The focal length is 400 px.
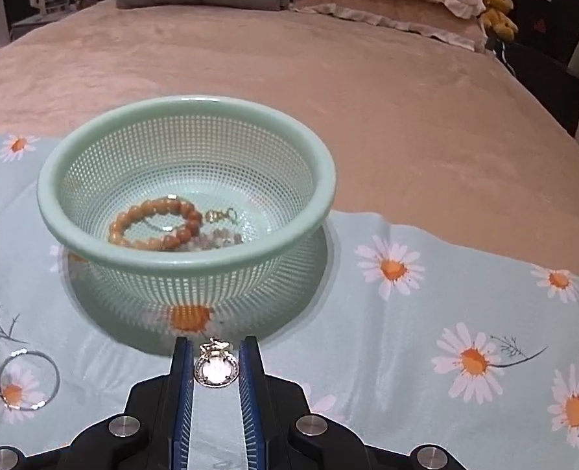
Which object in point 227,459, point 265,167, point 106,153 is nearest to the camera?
point 227,459

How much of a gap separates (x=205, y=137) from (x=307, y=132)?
10.3cm

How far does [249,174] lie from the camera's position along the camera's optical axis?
0.363 meters

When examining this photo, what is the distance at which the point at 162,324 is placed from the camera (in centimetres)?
25.1

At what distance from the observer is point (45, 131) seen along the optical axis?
1.371ft

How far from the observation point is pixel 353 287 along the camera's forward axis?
11.41 inches

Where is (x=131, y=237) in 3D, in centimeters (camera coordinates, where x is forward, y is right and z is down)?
(30.4, -12.7, 0.2)

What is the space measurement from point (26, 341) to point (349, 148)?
379 mm

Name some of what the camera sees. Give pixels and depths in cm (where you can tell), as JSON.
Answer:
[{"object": "small silver pendant", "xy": [218, 371], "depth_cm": 11.4}, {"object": "pink bed", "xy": [340, 80], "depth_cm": 64.1}, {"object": "daisy-print cloth", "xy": [502, 313], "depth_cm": 28.5}, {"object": "orange bead bracelet", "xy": [145, 225]}, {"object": "gold clasp", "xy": [223, 214], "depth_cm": 33.7}]

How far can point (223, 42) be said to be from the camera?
30.09 inches

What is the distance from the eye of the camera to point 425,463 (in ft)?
0.210

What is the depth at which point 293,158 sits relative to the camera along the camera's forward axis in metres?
0.322

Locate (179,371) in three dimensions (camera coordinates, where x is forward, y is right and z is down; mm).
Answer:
(95, -27, 35)

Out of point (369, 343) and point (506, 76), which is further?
point (506, 76)

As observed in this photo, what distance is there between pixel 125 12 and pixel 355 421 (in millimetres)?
1335

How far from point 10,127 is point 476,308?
572 mm

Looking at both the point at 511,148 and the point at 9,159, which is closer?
the point at 9,159

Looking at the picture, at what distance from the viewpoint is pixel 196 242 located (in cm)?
30.7
